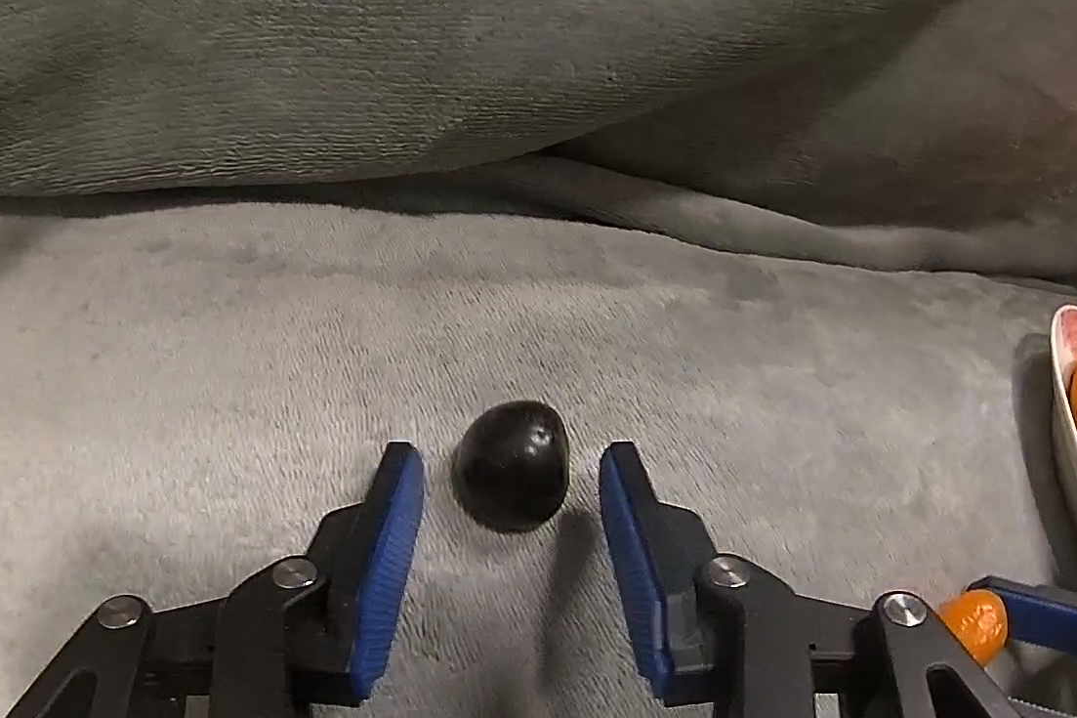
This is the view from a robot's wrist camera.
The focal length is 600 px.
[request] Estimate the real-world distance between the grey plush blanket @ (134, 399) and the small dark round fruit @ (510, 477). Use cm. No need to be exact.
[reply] Close to 9 cm.
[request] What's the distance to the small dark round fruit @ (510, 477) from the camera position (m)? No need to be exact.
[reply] The small dark round fruit @ (510, 477) sits about 0.11 m away.
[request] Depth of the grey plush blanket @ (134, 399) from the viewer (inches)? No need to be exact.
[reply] It's roughly 5 in from the lens.
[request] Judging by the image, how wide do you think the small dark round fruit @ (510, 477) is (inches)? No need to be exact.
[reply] Approximately 1 in.
